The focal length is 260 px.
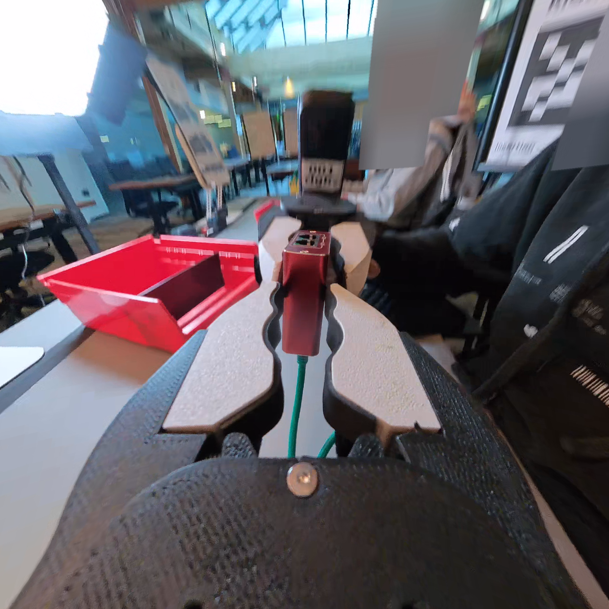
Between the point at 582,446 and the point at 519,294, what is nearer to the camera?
the point at 582,446

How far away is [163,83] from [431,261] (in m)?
1.182

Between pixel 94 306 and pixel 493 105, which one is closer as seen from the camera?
pixel 94 306

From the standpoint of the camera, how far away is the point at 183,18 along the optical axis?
4847mm

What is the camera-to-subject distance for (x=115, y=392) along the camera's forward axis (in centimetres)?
32.5

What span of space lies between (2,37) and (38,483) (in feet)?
2.159

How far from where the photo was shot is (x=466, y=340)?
1.232 ft

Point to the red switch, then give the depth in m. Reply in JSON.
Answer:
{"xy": [302, 306], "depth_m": 0.139}

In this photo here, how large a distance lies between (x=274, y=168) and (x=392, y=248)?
9.063 ft

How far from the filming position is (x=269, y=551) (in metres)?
0.041

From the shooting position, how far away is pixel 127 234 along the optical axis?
3.965 meters

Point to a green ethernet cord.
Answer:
(296,405)

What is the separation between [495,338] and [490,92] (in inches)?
231.78

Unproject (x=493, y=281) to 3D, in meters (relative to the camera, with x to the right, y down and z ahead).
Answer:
(0.268, -0.033, 0.363)

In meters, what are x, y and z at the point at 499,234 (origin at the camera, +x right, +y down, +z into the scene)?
(0.248, -0.089, 0.325)

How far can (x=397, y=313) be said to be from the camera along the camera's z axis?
14.81 inches

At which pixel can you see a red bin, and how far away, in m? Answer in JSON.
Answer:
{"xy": [108, 303], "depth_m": 0.353}

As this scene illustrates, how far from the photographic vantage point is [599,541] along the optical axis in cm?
16.6

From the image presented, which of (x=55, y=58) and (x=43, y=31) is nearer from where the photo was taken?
(x=43, y=31)

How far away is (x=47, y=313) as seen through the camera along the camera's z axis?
0.520 metres
